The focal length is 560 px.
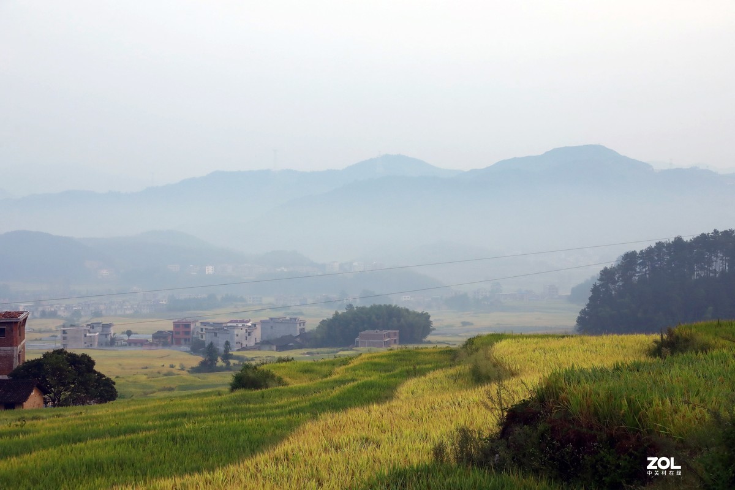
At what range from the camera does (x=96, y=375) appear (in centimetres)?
4244

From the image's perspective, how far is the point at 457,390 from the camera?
13555 mm

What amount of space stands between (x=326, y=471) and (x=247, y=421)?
20.0ft

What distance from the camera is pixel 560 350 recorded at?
16844 millimetres

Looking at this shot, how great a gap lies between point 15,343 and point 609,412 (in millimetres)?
48616

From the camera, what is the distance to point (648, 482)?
5113mm

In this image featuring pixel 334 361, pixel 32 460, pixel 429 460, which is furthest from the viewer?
pixel 334 361

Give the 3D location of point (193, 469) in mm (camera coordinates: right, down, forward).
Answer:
(-2526, 3254, 8062)

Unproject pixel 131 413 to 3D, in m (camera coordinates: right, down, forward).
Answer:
(-7.40, 5.30, 17.48)

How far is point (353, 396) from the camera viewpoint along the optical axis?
15.0m

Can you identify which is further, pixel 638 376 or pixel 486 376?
pixel 486 376

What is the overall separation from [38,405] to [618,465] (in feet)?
143

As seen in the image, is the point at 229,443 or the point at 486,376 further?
the point at 486,376

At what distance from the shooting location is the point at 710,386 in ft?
22.5

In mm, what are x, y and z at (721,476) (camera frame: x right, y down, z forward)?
(2668, 1744, 4195)

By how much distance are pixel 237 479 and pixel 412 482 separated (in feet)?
7.28

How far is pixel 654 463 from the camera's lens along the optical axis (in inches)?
206

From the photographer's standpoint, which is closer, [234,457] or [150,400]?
[234,457]

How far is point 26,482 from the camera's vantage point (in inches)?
315

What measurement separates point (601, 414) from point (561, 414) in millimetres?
406

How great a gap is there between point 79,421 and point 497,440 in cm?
1448

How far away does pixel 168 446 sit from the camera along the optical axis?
994cm

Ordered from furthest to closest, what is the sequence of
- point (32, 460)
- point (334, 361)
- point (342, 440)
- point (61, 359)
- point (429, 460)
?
point (61, 359), point (334, 361), point (32, 460), point (342, 440), point (429, 460)
